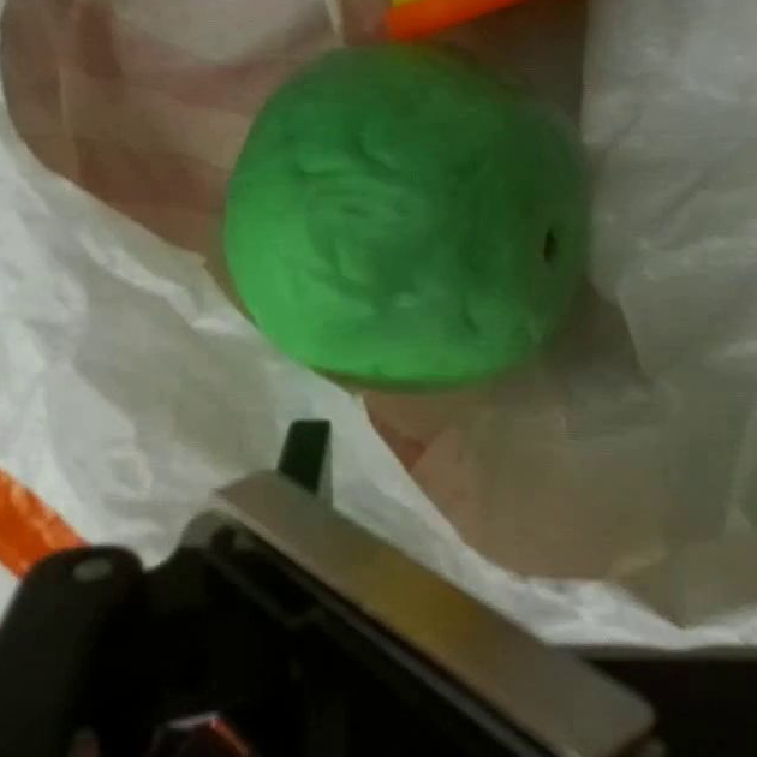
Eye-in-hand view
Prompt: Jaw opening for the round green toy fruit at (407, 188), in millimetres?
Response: about 76 millimetres

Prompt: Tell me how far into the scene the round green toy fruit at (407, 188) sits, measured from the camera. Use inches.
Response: about 6.3 inches

